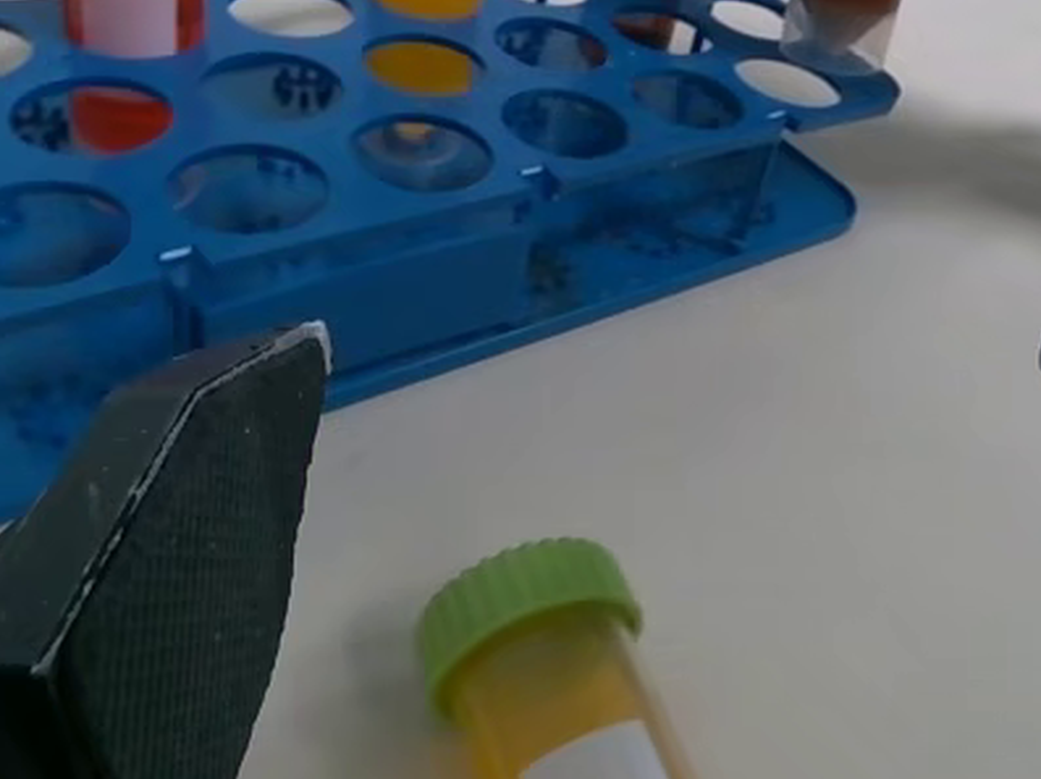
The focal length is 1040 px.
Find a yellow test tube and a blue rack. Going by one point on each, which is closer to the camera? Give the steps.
Yellow test tube: pixel (525, 643), depth ≈ 15.3 cm
Blue rack: pixel (607, 174), depth ≈ 21.7 cm
Comparison: 15.3 < 21.7
Closer: yellow test tube
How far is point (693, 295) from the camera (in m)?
0.26
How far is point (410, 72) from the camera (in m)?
0.25
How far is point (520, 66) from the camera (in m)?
0.24
